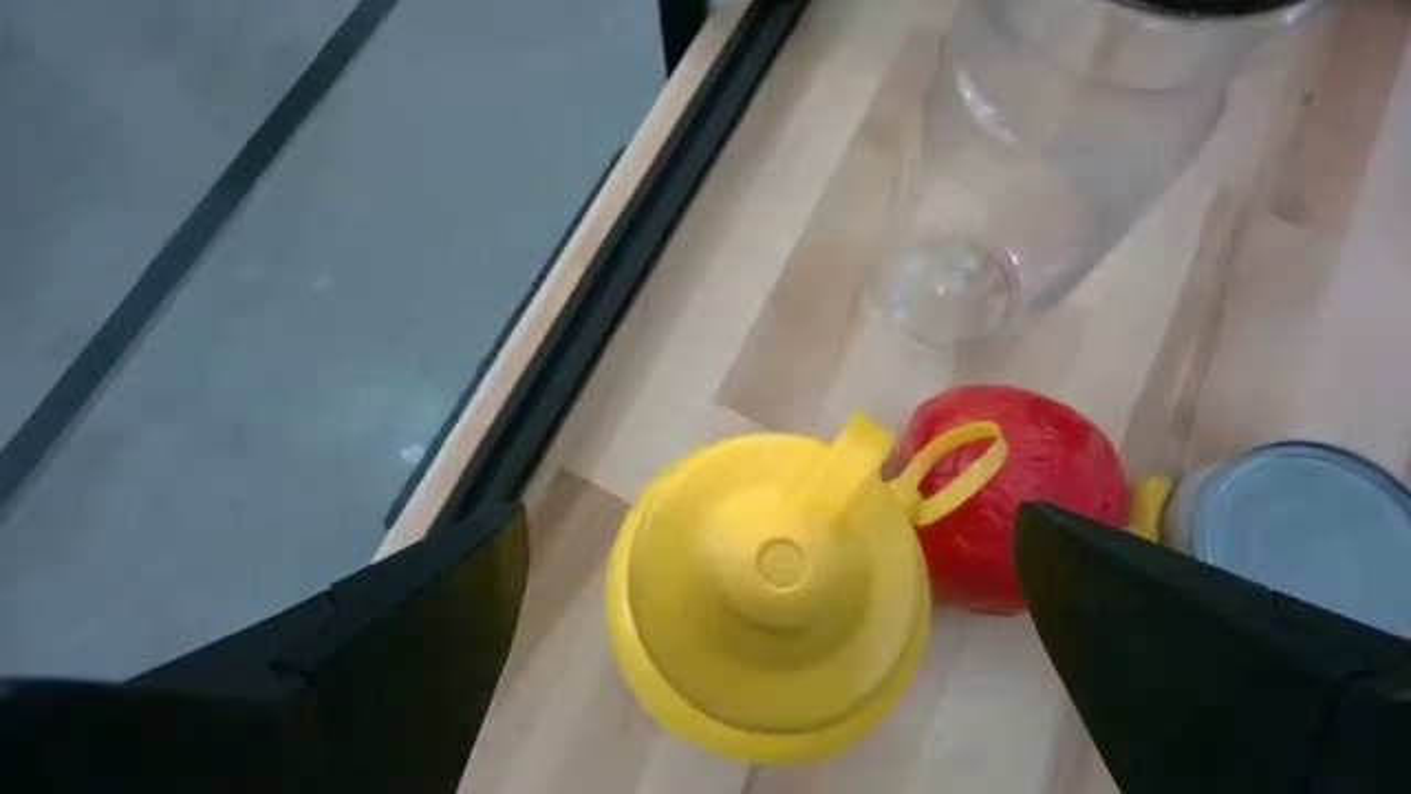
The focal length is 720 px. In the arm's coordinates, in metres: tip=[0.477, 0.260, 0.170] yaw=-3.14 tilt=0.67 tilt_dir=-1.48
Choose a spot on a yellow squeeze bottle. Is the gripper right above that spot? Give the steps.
Yellow squeeze bottle: at (768, 594)
Spot straight below the gripper: (778, 528)
Offset right in the picture ≈ -0.001 m
Offset up in the picture ≈ -0.011 m
Picture right, in the arm's axes = (cos(yaw), sin(yaw)) = (cos(-3.14), sin(-3.14)) = (-1.000, -0.002)
Picture up, in the arm's axes = (-sin(yaw), cos(yaw)) = (0.002, -1.000)
Move = offset right × picture right + offset up × picture up = -0.001 × (-1.000, -0.002) + (-0.011) × (0.002, -1.000) = (0.001, 0.011) m
New position = tip + move = (0.477, 0.260) + (0.001, 0.011) = (0.478, 0.271) m
Distance to move = √(0.001² + 0.011²) = 0.011 m
Lined up (within 0.02 m)? 0.011 < 0.02, so yes
